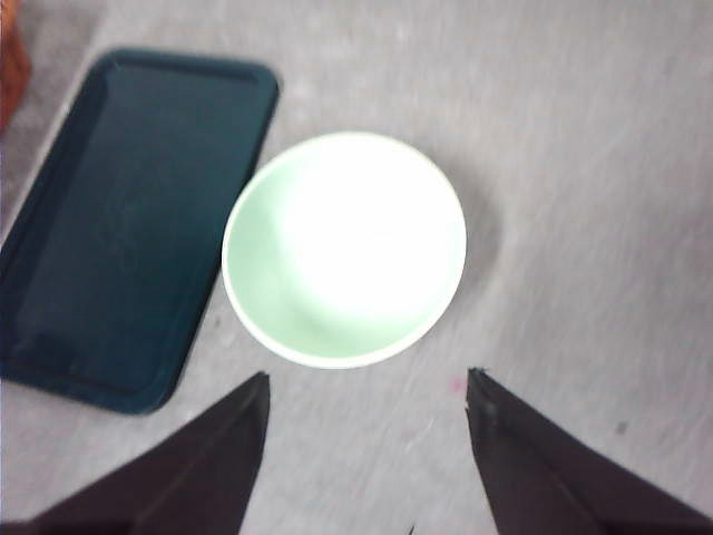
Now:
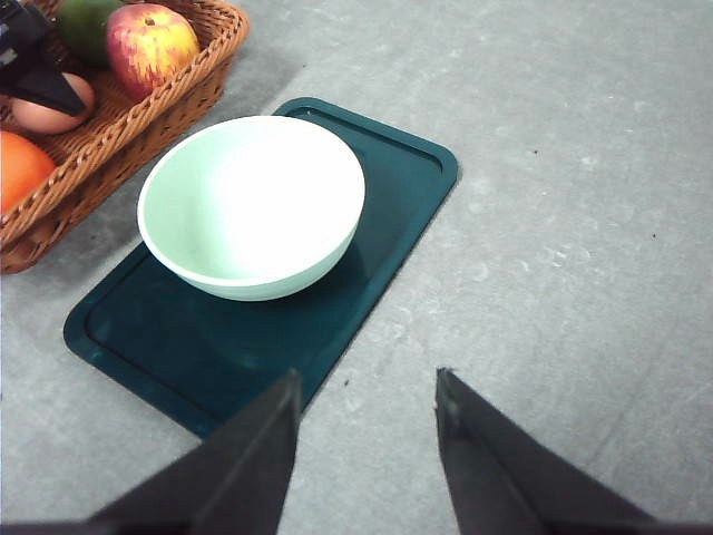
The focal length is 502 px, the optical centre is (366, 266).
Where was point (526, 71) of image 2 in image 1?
out of view
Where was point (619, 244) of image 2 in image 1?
[440, 114]
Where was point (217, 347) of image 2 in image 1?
[96, 328]
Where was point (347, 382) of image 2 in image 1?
[218, 322]
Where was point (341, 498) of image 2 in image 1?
hidden
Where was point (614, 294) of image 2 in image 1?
[438, 167]
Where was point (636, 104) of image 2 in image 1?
out of view
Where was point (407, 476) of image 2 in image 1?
[283, 386]
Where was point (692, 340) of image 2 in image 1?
[511, 190]
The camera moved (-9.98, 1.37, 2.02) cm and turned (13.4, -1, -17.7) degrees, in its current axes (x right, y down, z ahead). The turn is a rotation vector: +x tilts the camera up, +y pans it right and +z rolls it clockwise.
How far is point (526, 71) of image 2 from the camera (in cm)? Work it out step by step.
Match in image 1: out of view, so can't triangulate
Estimated depth ~ 45.7 cm
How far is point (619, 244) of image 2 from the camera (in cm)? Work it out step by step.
Match in image 1: (440, 114)
Lens distortion: small
Corrected for the turn = (440, 114) rotated by (-13.4, 1, 17.7) degrees = (470, 263)
Shift in x = 470 - 619 = -149 px
Pixels from centre = 470 - 366 = 104 px
Depth = (focal length * move right - pixels from centre * move ahead) / shift = (502 * (-9.98) - 104 * 2.02) / (-149) = (-5009.96 - 210.08) / (-149) = -5220.04 / (-149) = 35.0 cm
